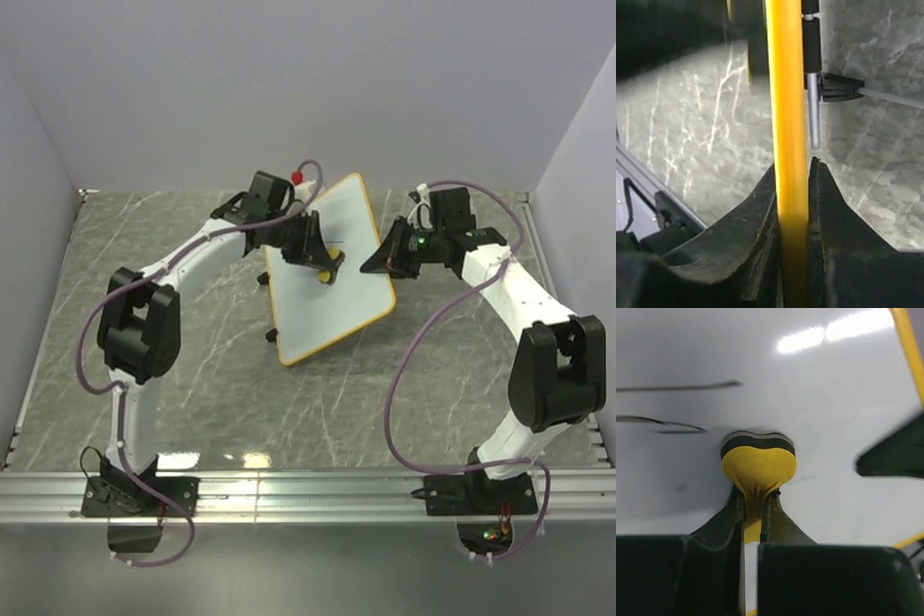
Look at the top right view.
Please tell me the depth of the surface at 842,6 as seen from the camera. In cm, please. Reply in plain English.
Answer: Measured from the camera, the surface at 842,6 is 33.8 centimetres away.
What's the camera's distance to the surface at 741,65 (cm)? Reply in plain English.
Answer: The distance from the camera to the surface at 741,65 is 47.1 centimetres.
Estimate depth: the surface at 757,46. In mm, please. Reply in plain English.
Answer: The z-distance from the camera to the surface at 757,46 is 180 millimetres.
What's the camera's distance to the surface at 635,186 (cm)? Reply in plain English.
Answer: Along the camera's viewing axis, the surface at 635,186 is 83.4 centimetres out.
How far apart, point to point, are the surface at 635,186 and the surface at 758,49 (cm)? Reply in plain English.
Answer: The distance from the surface at 635,186 to the surface at 758,49 is 69.5 centimetres.
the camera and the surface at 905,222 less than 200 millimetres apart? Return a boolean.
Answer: False
